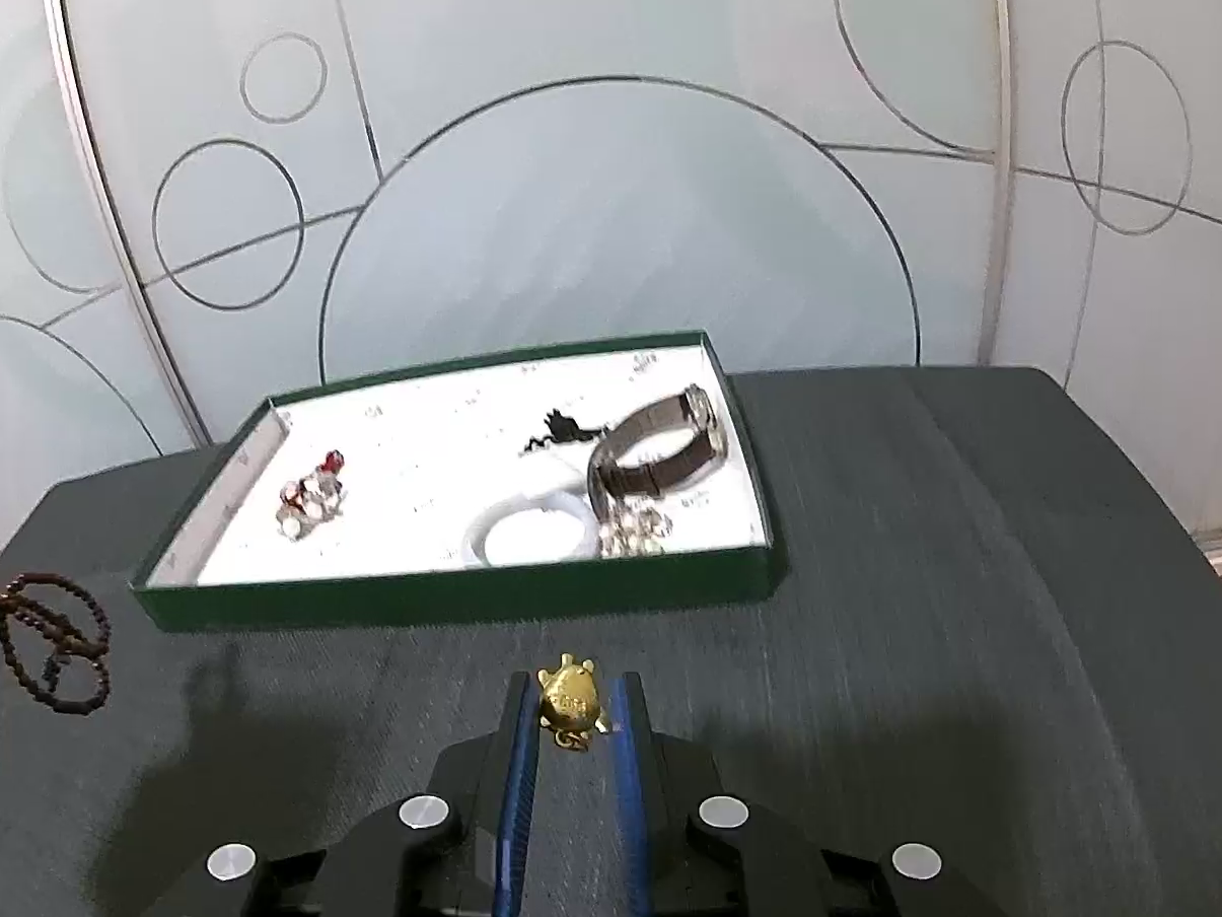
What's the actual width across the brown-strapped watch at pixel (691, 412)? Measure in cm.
Something like 7.7 centimetres.
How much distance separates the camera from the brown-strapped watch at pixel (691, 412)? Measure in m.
That's 0.353 metres.
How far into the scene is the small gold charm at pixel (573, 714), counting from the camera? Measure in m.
Somewhere near 0.120 metres.
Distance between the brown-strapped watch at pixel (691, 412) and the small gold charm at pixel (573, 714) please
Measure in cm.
Close to 26.5 centimetres.
